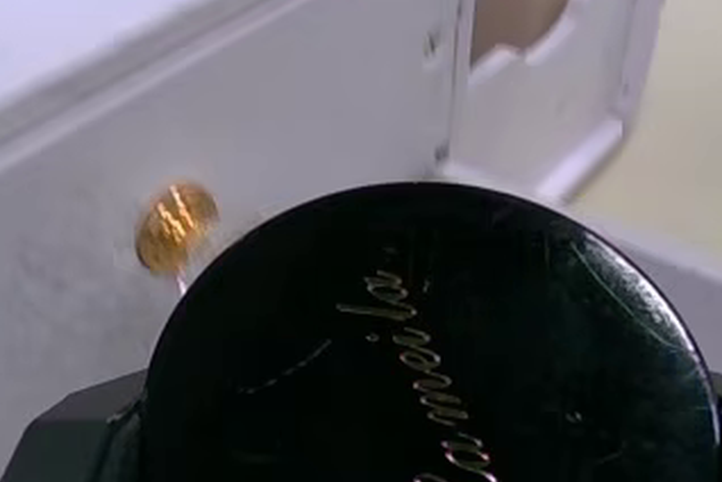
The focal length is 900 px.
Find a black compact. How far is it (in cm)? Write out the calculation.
Pixel: (434, 426)
Opposite edges: (144, 459), (716, 459)
Apparent span = 716 - 144 = 572 px
True span ≈ 4.7 cm
Distance = focal length · true span / apparent span = 900 · 4.7 / 572 = 7.4 cm
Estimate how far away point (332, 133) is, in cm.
14.6
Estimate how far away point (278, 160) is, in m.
0.137
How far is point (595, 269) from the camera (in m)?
0.081
